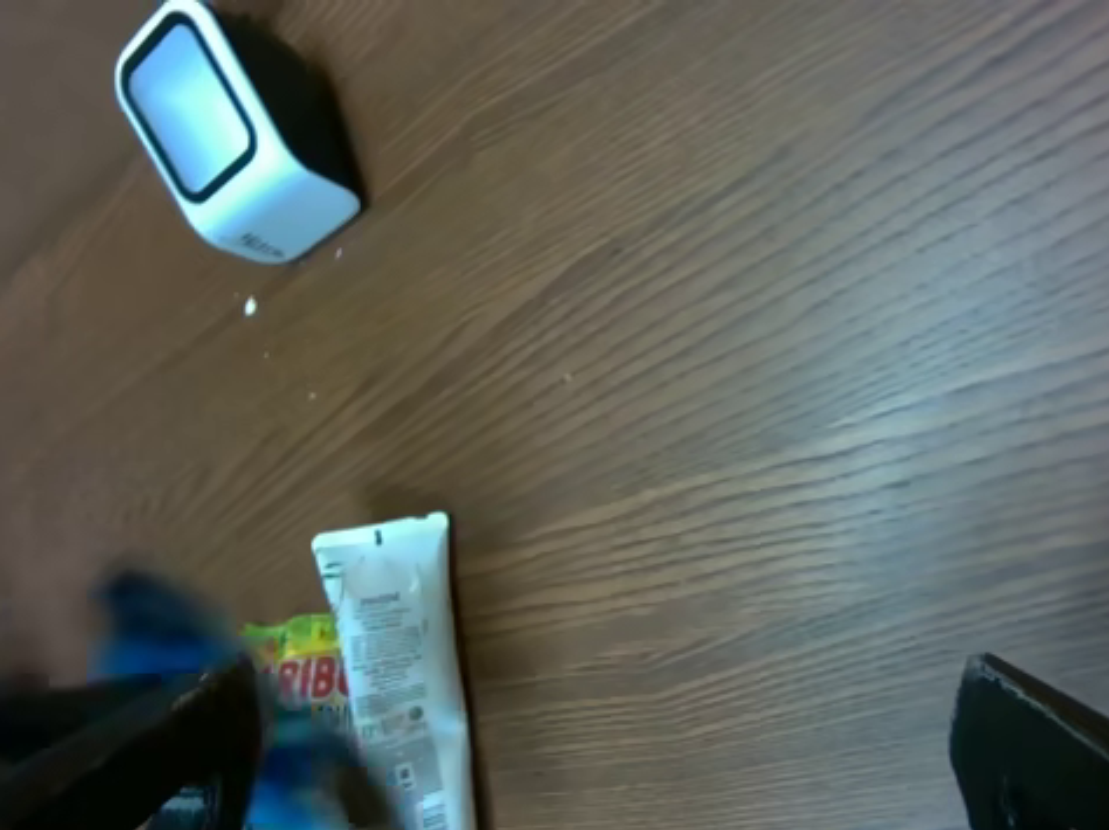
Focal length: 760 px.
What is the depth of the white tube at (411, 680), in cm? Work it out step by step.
True size: about 5.8 cm
Edge pixels: (348, 687), (460, 676)
Size in pixels = sqrt((460 - 348)^2 + (687 - 676)^2) = 113 px
Distance = focal length * true size / size in pixels = 760 * 5.8 / 113 = 39.0 cm
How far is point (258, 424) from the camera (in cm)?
50.9
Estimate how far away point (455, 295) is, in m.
0.42
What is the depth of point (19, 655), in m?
0.69
